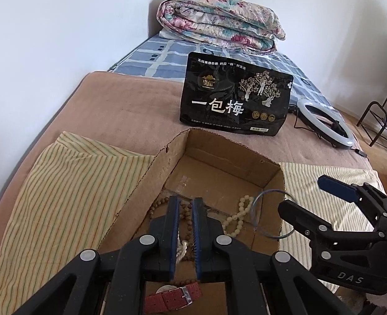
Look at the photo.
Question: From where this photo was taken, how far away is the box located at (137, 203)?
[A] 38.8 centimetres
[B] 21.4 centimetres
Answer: [B] 21.4 centimetres

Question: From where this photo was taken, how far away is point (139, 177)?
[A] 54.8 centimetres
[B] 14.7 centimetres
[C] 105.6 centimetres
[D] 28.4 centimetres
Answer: [D] 28.4 centimetres

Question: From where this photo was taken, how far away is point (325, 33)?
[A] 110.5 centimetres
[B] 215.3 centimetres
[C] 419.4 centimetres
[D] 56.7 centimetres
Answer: [A] 110.5 centimetres

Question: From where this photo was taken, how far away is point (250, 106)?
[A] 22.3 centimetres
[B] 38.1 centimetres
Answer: [B] 38.1 centimetres

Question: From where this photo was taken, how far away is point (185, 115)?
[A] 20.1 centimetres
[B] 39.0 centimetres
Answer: [B] 39.0 centimetres

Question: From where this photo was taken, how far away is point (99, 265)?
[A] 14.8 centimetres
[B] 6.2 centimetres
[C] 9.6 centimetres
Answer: [B] 6.2 centimetres

